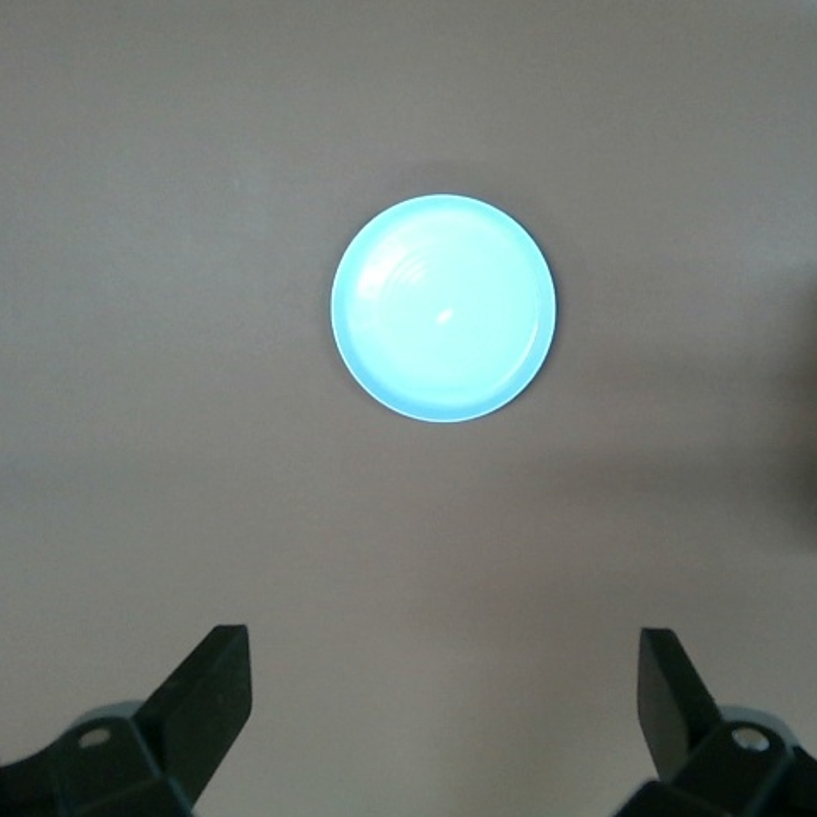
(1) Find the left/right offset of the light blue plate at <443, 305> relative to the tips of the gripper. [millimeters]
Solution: 26mm to the left
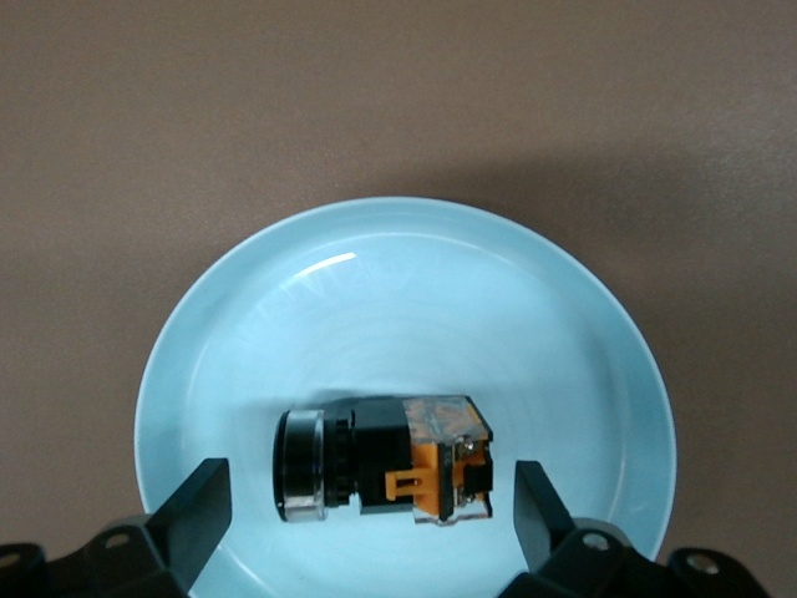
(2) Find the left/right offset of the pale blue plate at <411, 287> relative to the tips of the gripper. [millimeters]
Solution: 13mm to the right
